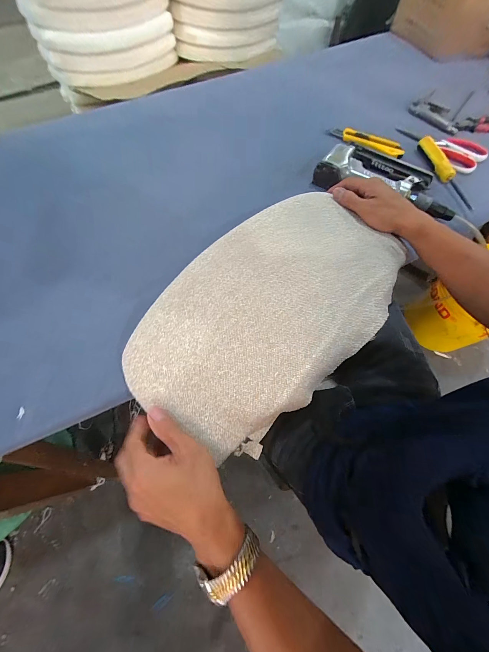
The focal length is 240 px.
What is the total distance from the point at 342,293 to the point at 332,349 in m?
0.078

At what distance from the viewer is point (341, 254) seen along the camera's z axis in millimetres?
339

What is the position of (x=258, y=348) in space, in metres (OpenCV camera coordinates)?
(0.016, 0.027, 0.283)

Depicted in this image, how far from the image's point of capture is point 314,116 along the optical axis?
0.771 meters

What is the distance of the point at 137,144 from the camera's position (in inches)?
28.90

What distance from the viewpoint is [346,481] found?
0.383 metres

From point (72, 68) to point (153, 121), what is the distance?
0.403m

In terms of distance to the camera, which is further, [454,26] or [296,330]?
[454,26]

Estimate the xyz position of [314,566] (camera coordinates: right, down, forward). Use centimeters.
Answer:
(23.6, 80.9, 81.1)

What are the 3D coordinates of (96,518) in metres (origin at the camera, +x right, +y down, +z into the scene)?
(-0.530, 0.690, 0.862)

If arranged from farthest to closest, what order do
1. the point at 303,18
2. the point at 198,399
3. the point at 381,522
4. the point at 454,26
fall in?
the point at 303,18
the point at 454,26
the point at 381,522
the point at 198,399

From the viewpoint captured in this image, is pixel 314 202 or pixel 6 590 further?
pixel 6 590

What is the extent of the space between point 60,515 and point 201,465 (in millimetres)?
1001

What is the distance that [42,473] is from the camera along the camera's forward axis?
23.83 inches

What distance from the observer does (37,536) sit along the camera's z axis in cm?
80.4

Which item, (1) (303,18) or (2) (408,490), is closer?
(2) (408,490)

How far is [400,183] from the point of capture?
1.455ft

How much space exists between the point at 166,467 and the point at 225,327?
0.155 m

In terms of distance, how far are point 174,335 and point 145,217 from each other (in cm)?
53.4

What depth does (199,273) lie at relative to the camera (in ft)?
1.022

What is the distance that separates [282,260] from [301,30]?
207.5 cm

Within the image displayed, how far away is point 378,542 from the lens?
30.6 centimetres

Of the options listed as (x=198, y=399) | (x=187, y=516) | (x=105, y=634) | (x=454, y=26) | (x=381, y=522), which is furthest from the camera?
(x=105, y=634)
